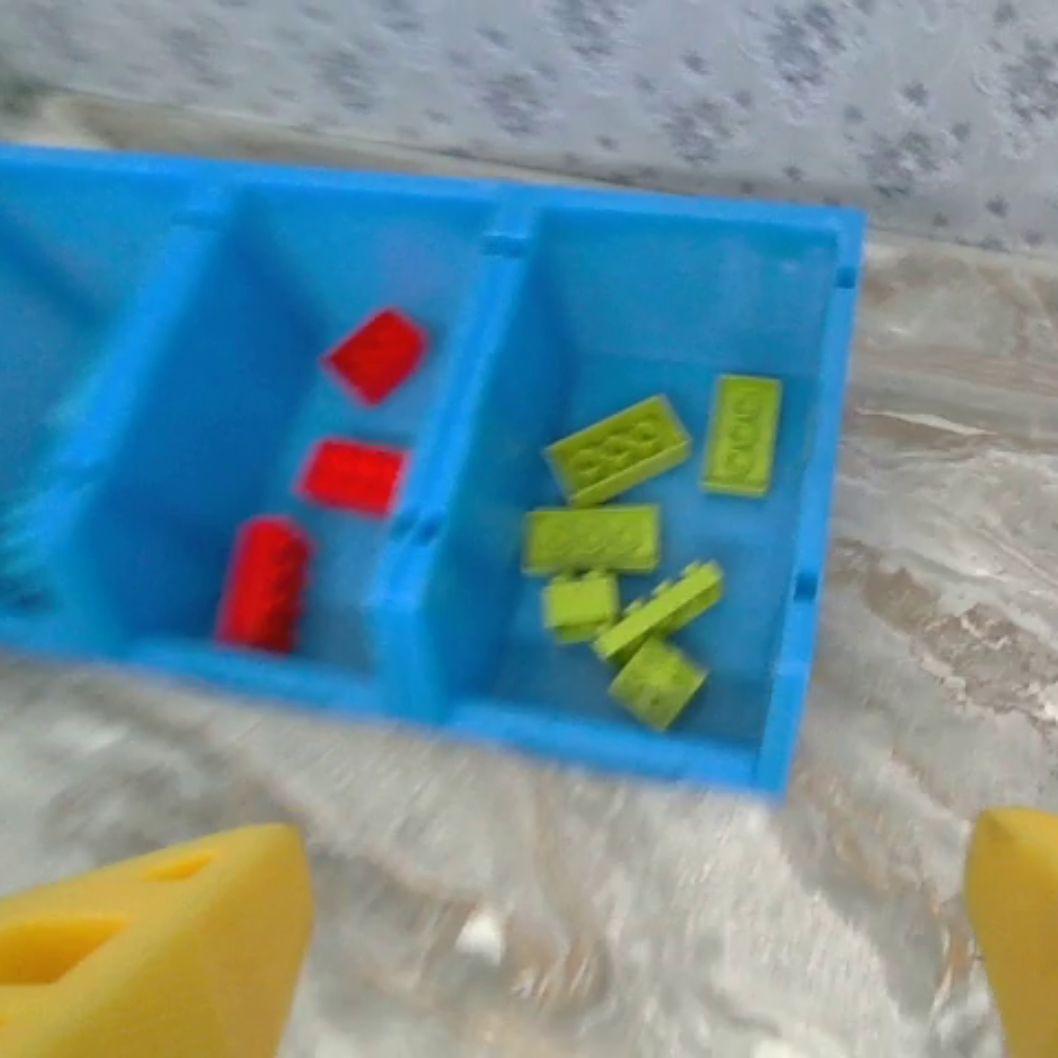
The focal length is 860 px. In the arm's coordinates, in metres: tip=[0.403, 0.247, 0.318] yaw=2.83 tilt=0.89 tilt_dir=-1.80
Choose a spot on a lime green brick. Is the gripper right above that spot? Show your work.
Lime green brick: pixel (640, 441)
Where the gripper would land: (707, 914)
Gap right in the image ≈ -0.022 m
Gap up in the image ≈ 0.221 m
Image right, in the arm's axes = (cos(yaw), sin(yaw)) = (cos(2.83), sin(2.83)) = (-0.952, 0.307)
Image up, in the arm's axes = (-sin(yaw), cos(yaw)) = (-0.307, -0.952)
Move = gap right × image right + gap up × image up = -0.022 × (-0.952, 0.307) + 0.221 × (-0.307, -0.952) = (-0.047, -0.217) m
Target = tip + move = (0.403, 0.247) + (-0.047, -0.217) = (0.356, 0.030) m
Distance to move = √((-0.047)² + (-0.217)²) = 0.222 m
Lined up (within 0.02 m)? 0.222 ≥ 0.02, so no
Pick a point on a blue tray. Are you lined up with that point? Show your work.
Blue tray: pixel (131, 314)
Where the gripper would land: (707, 914)
Gap right in the image ≈ -0.243 m
Gap up in the image ≈ 0.248 m
Image right, in the arm's axes = (cos(yaw), sin(yaw)) = (cos(2.83), sin(2.83)) = (-0.952, 0.307)
Image up, in the arm's axes = (-sin(yaw), cos(yaw)) = (-0.307, -0.952)
Move = gap right × image right + gap up × image up = -0.243 × (-0.952, 0.307) + 0.248 × (-0.307, -0.952) = (0.155, -0.311) m
Target = tip + move = (0.403, 0.247) + (0.155, -0.311) = (0.558, -0.064) m
Distance to move = √(0.155² + (-0.311)²) = 0.347 m
Lined up (within 0.02 m)? 0.347 ≥ 0.02, so no
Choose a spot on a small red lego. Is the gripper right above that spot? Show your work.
Small red lego: pixel (382, 353)
Where the gripper would land: (707, 914)
Gap right in the image ≈ -0.161 m
Gap up in the image ≈ 0.282 m
Image right, in the arm's axes = (cos(yaw), sin(yaw)) = (cos(2.83), sin(2.83)) = (-0.952, 0.307)
Image up, in the arm's axes = (-sin(yaw), cos(yaw)) = (-0.307, -0.952)
Move = gap right × image right + gap up × image up = -0.161 × (-0.952, 0.307) + 0.282 × (-0.307, -0.952) = (0.067, -0.318) m
Target = tip + move = (0.403, 0.247) + (0.067, -0.318) = (0.470, -0.071) m
Distance to move = √(0.067² + (-0.318)²) = 0.325 m
Lined up (within 0.02 m)? 0.325 ≥ 0.02, so no
